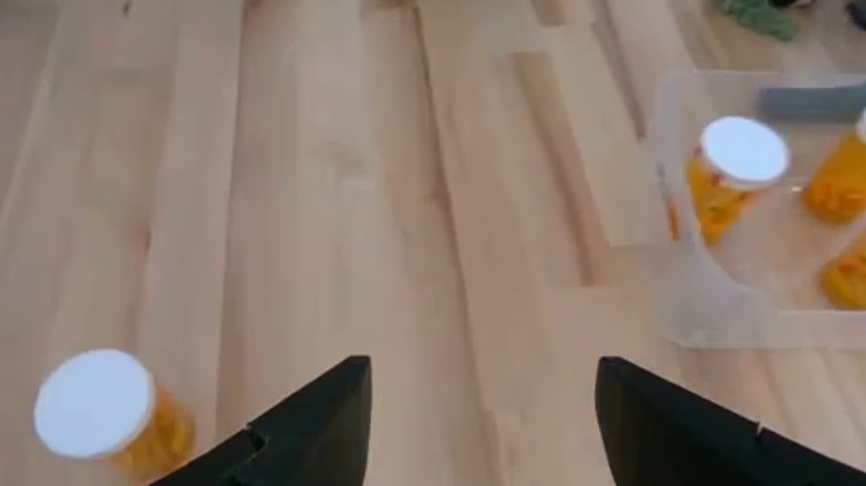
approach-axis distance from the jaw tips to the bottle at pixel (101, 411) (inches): 3.9
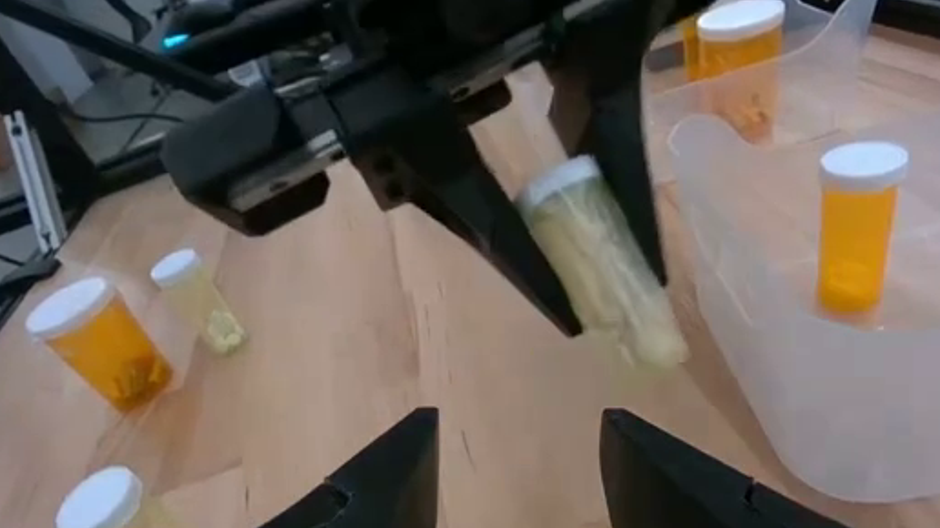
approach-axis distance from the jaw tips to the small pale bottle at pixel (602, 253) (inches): 2.6
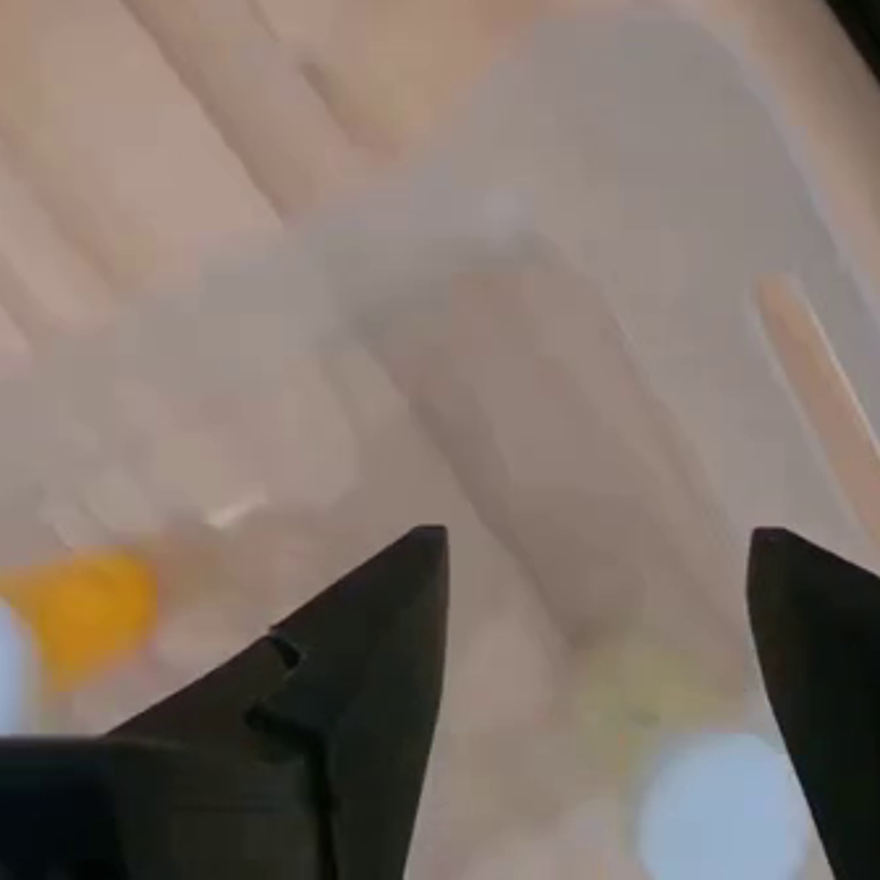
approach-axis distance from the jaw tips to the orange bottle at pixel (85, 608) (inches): 1.5
